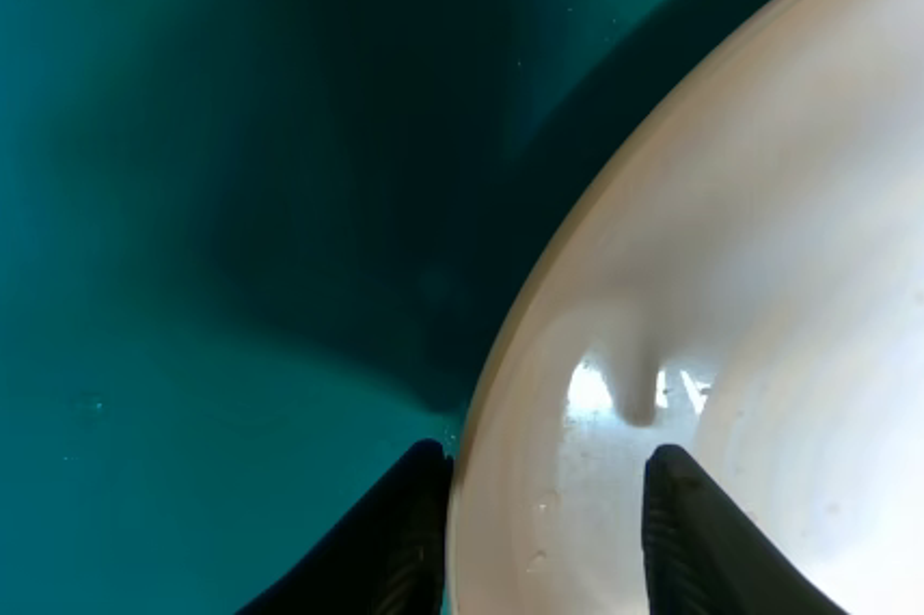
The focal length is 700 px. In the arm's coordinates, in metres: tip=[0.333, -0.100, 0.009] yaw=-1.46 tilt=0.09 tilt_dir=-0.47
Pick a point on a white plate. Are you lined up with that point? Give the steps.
White plate: at (892, 270)
Spot straight below the gripper: (541, 452)
Offset right in the image ≈ 0.049 m
Offset up in the image ≈ 0.025 m
Image right, in the arm's axes = (cos(yaw), sin(yaw)) = (cos(-1.46), sin(-1.46)) = (0.111, -0.994)
Image up, in the arm's axes = (-sin(yaw), cos(yaw)) = (0.994, 0.111)
Move = offset right · image right + offset up · image up = 0.049 · (0.111, -0.994) + 0.025 · (0.994, 0.111) = (0.030, -0.046) m
New position = tip + move = (0.333, -0.100) + (0.030, -0.046) = (0.363, -0.146) m
Length of the move = √(0.030² + (-0.046)²) = 0.055 m
Lined up (within 0.02 m)? 0.055 ≥ 0.02, so no
